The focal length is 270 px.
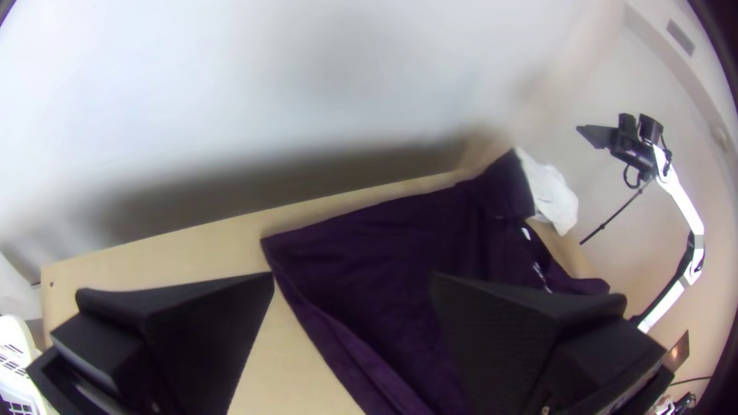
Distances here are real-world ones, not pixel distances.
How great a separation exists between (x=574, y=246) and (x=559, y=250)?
0.527 feet

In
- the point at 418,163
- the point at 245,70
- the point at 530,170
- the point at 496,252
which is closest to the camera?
the point at 245,70

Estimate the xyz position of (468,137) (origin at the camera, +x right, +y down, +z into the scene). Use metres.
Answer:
(0.455, -0.289, 0.921)

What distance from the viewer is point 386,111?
1.939 ft

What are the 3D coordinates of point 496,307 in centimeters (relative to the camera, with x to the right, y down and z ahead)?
(4.1, 2.6, 6.2)

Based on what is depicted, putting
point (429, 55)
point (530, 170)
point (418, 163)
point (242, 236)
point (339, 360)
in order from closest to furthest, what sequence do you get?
point (339, 360) < point (242, 236) < point (429, 55) < point (530, 170) < point (418, 163)

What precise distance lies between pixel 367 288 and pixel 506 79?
83.3cm

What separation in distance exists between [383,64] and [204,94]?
1.110ft

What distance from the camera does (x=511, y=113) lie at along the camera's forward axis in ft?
3.06

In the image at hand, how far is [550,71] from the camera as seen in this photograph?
77.4cm

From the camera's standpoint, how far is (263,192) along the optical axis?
61.3 cm

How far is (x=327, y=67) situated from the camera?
0.42m

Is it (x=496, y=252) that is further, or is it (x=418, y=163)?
(x=418, y=163)

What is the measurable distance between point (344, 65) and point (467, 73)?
380 mm

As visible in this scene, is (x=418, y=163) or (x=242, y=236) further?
(x=418, y=163)

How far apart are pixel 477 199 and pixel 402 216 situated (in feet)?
0.65

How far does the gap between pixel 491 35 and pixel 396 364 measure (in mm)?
740

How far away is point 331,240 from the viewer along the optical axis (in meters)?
0.33

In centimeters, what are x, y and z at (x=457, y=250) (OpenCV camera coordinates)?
(17.0, 6.0, 39.4)

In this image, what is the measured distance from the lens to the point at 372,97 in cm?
52.8

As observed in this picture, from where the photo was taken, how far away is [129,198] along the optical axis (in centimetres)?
39.4

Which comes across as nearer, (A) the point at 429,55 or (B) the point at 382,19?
(B) the point at 382,19

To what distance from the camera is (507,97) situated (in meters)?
0.81
